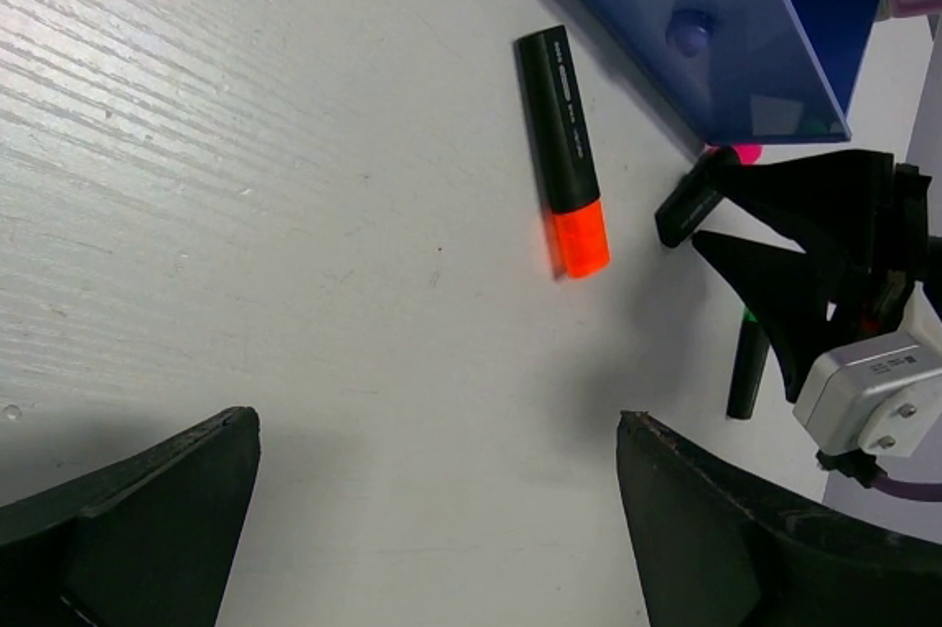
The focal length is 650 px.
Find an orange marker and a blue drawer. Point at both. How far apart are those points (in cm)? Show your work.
Orange marker: at (555, 107), depth: about 26.4 cm
Blue drawer: at (750, 38), depth: about 27.5 cm
Difference across the image: about 9.2 cm
Depth difference = 27.5 - 26.4 = 1.1 cm
Straight-line distance = sqrt(difference across the image^2 + depth difference^2) = sqrt(9.2^2 + 1.1^2) = 9.3 cm
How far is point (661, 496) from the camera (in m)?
0.115
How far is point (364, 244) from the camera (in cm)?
22.4
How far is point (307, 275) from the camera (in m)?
0.211
